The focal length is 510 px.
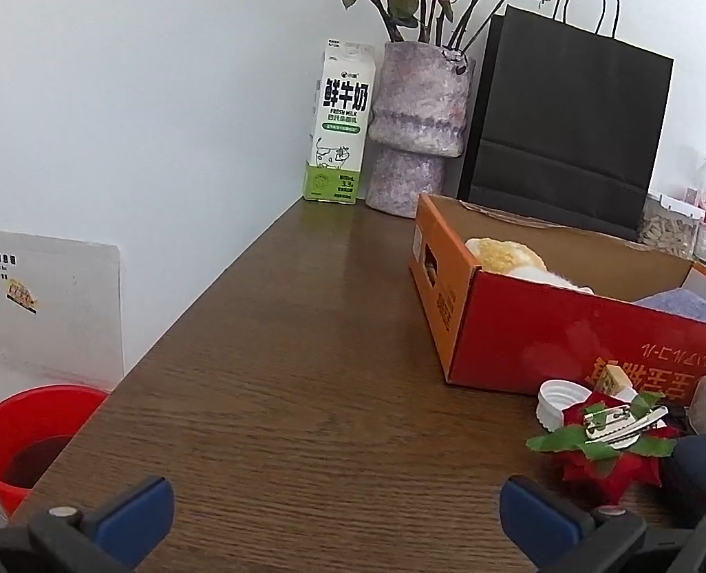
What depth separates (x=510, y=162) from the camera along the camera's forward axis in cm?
66.2

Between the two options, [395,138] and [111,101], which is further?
[111,101]

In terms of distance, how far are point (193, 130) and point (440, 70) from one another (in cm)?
41.8

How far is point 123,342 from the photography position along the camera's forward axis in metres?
0.95

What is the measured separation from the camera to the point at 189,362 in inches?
10.82

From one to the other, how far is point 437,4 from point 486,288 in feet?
1.61

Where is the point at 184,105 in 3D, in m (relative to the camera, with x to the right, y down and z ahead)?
(-0.277, -0.309, 0.792)

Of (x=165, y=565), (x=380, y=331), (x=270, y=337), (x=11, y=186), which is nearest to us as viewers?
(x=165, y=565)

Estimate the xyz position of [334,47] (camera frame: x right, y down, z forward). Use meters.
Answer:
(-0.023, -0.336, 0.666)

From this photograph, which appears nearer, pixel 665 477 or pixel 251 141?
pixel 665 477

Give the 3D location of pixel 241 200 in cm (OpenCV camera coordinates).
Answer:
(-18.4, -14.6, 83.8)

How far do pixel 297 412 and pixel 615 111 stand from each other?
0.62m

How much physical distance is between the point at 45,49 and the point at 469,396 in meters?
0.96

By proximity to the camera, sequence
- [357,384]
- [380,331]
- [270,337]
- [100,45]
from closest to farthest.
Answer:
[357,384] < [270,337] < [380,331] < [100,45]

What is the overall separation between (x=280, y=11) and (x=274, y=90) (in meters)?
0.13

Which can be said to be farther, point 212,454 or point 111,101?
point 111,101

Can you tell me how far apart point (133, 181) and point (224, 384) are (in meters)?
0.71

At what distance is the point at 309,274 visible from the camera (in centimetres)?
43.7

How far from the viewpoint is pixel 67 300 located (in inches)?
36.86

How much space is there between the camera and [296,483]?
20.0cm

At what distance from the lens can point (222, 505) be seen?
181mm

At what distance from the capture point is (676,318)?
269 millimetres

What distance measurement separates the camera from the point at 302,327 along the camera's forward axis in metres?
0.34
